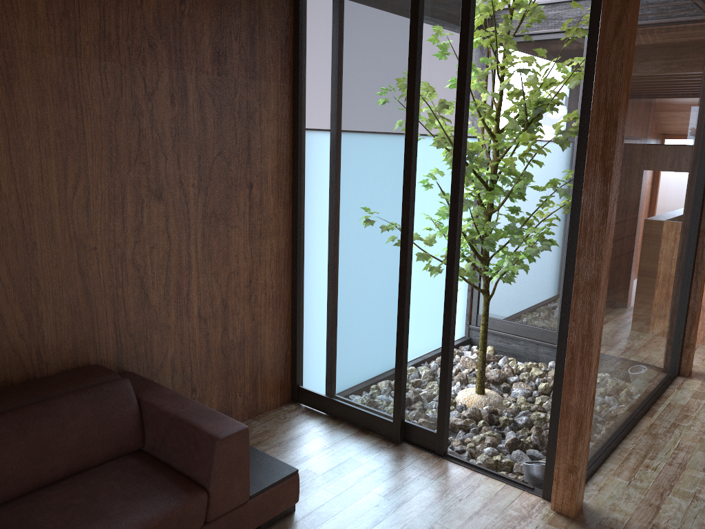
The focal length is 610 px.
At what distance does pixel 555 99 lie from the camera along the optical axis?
3717 millimetres

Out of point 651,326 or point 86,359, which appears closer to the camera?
point 86,359

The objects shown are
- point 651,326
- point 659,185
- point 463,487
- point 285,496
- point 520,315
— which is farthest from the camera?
point 520,315

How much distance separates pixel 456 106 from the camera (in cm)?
264

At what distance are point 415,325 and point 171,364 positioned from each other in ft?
3.82

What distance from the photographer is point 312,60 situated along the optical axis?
10.1ft

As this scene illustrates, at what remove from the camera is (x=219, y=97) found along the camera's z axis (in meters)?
2.82

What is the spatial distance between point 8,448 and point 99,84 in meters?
1.37

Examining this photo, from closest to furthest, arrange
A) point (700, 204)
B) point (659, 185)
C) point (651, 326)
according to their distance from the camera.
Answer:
point (659, 185) → point (651, 326) → point (700, 204)

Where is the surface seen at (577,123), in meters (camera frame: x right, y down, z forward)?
(1.03, -0.69, 2.93)

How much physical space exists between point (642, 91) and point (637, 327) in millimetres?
1220

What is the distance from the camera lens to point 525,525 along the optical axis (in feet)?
8.00

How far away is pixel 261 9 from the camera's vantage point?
9.63ft

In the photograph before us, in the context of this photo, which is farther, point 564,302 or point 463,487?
point 463,487

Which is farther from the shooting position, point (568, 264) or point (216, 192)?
point (216, 192)

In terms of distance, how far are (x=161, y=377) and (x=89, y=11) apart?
1.56m

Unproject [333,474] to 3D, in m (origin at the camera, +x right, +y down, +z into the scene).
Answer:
(-0.13, 0.94, 2.76)

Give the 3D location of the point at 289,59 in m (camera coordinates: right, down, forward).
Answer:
(-0.37, -1.06, 3.12)

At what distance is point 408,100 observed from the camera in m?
2.73

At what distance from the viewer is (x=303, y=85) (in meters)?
3.13

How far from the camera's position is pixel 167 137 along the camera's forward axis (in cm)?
264

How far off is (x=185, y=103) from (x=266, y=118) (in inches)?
18.7

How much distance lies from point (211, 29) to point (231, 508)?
2.02m
